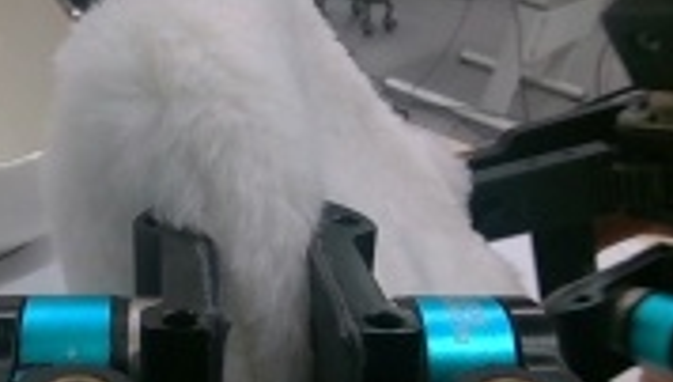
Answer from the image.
Say which is nearer to the lens: the surface at (24, 58) or the surface at (258, 232).
a: the surface at (258, 232)
b: the surface at (24, 58)
a
I'd like to know the distance between the surface at (663, 357) and the surface at (550, 96).
a: 7.027 m
b: 1.576 m
c: 3.328 m
c
Estimate depth: the surface at (130, 353).
a: 0.177 m
b: 0.085 m
c: 0.369 m
b
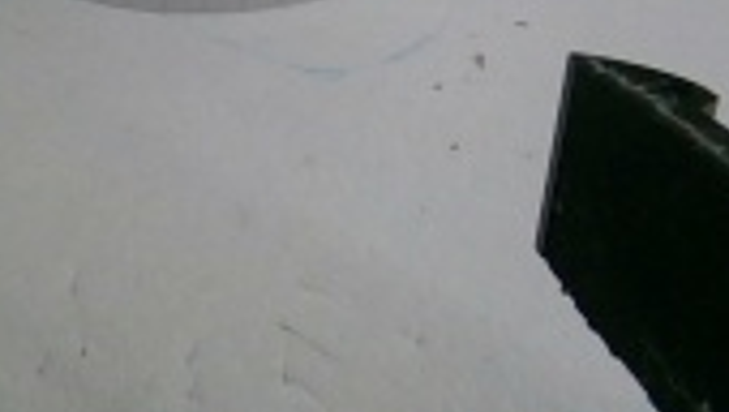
Say which is nearer to the lens: the surface at (512, 57) or the surface at (126, 263).
a: the surface at (126, 263)
b: the surface at (512, 57)
a
I'd like to know the distance between the surface at (503, 221) and the surface at (456, 332).
a: 0.007 m
b: 0.031 m
c: 0.015 m
d: 0.065 m
b
Estimate depth: the surface at (503, 221).
a: 0.642 m
b: 0.368 m
c: 0.120 m
d: 0.210 m
d
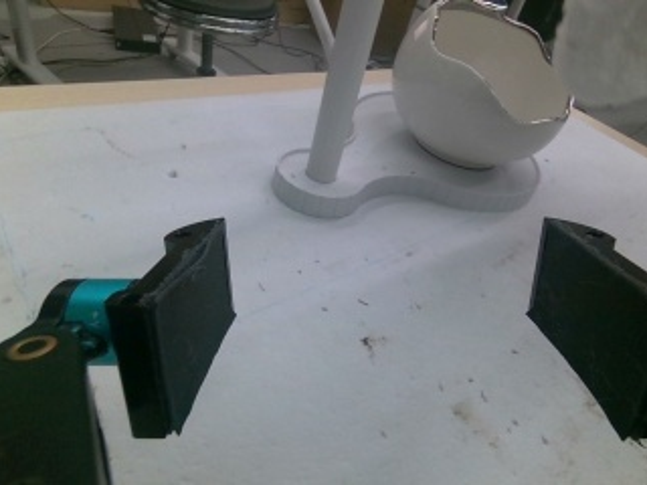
Say which is nearer to the lens: the surface at (259, 259) or the surface at (571, 225).
a: the surface at (571, 225)
b: the surface at (259, 259)
a
I'd like to know the distance between the surface at (241, 320) and the surface at (492, 435).
a: 0.120 m
b: 0.062 m
a
Estimate depth: the surface at (492, 435).
a: 0.092 m
b: 0.183 m
b
